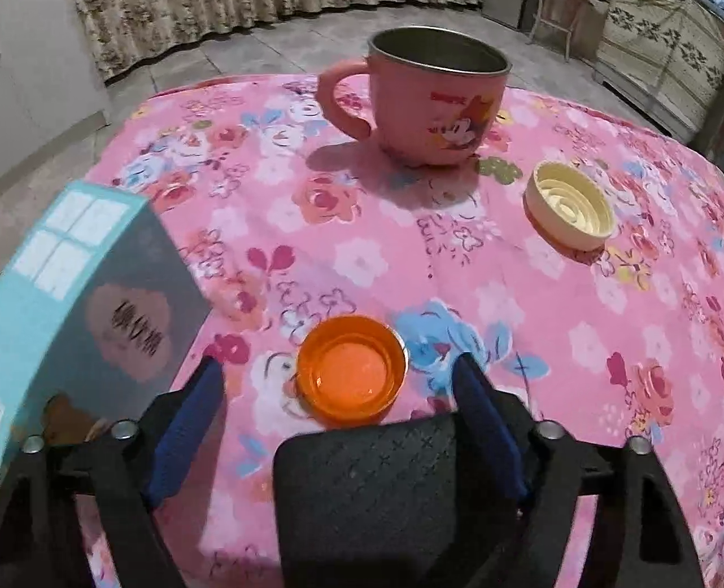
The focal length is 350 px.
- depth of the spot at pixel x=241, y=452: 11.4 centimetres
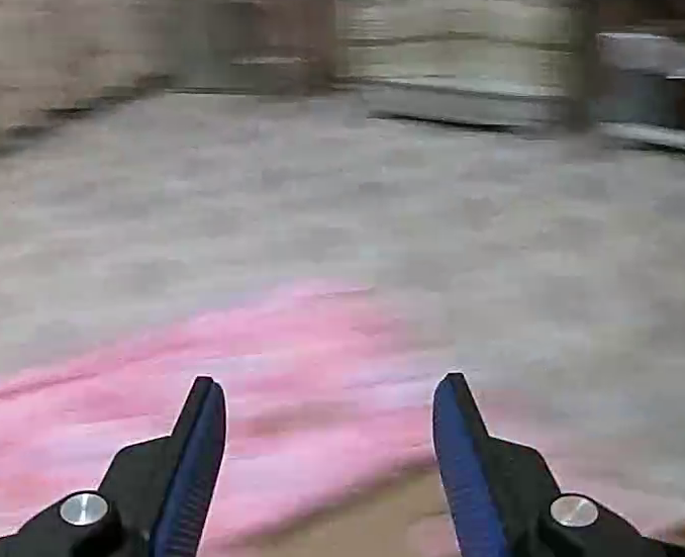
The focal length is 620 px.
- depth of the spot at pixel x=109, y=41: 257.8 centimetres
